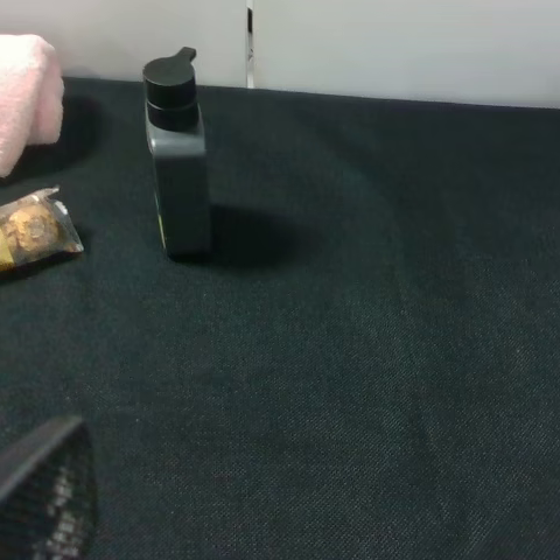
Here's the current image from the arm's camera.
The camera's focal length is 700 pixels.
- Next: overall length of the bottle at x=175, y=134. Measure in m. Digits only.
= 0.140
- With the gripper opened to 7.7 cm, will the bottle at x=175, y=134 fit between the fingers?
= Yep
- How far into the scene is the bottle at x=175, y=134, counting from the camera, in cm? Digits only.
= 45.4
